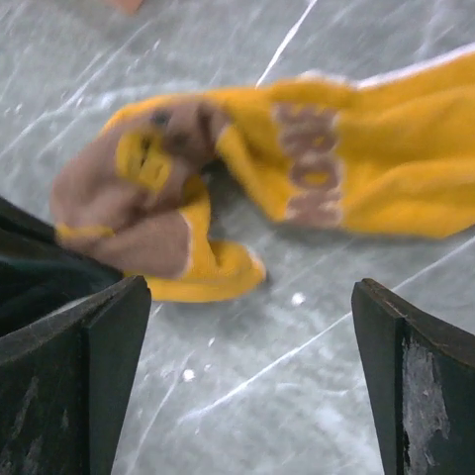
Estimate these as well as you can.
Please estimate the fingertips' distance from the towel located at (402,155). 153 mm
